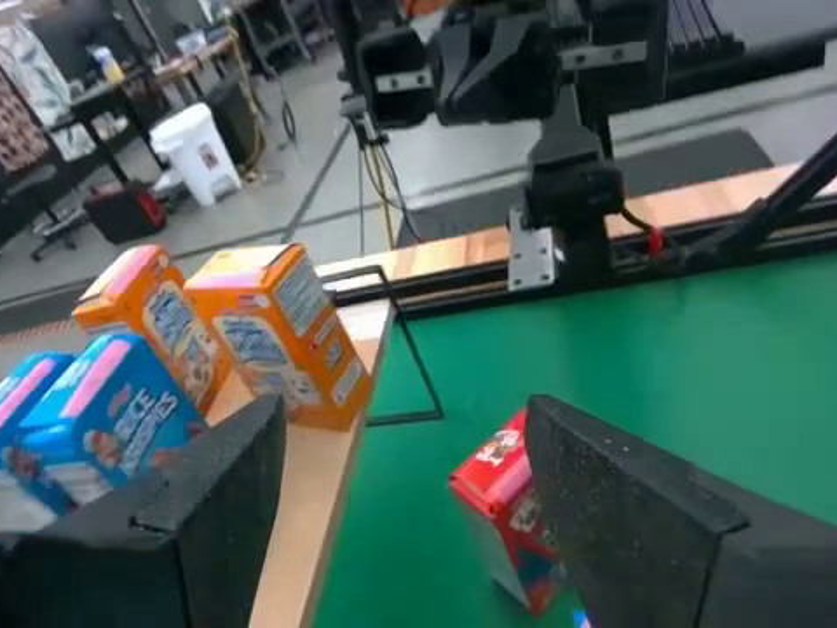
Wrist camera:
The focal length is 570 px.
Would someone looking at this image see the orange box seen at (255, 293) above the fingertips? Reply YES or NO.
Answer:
YES
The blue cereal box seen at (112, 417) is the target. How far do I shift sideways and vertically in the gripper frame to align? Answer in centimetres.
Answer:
left 13.7 cm / down 9.3 cm
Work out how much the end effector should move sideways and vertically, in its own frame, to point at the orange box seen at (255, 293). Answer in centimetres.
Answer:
left 6.7 cm / down 3.9 cm
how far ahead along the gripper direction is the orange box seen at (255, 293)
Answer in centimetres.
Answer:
20.6 cm
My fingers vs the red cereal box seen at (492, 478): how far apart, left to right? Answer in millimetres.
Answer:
right 69 mm
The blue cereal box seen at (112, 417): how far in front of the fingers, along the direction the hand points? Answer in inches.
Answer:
6.3 in
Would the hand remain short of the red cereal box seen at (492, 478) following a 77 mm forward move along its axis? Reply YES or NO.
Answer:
YES
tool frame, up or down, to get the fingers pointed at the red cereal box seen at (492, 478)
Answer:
down
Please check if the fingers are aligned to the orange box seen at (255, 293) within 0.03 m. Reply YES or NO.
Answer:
NO
